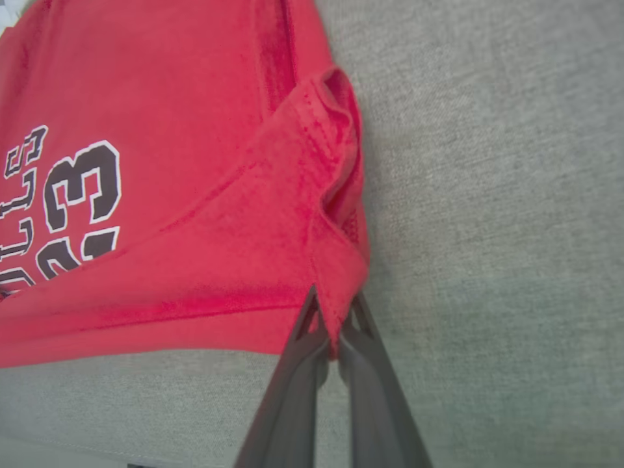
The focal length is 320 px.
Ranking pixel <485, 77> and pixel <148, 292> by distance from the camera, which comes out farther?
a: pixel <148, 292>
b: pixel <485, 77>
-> a
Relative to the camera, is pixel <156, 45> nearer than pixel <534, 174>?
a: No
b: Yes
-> a
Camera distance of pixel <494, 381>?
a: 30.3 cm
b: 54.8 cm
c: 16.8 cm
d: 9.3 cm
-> d
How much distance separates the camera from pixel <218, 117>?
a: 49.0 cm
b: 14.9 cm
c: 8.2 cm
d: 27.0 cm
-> b
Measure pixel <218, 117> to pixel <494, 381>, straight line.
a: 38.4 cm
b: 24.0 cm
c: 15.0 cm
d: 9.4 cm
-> c
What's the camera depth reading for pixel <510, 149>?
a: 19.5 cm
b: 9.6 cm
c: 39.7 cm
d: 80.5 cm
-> b
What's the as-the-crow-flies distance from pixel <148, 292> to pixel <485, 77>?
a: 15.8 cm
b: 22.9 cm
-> a
